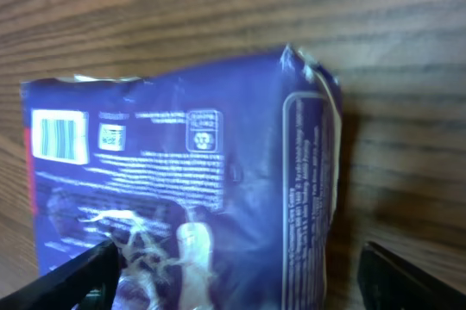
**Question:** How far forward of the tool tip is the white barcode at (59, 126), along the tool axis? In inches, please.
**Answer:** About 0.9 in.

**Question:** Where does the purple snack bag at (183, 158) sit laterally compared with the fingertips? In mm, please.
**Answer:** Left: 15 mm.

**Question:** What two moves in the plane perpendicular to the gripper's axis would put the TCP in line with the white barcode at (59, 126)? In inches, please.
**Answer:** Left: 2.5 in / up: 1.5 in.

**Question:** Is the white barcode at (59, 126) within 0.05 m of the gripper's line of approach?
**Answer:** No.

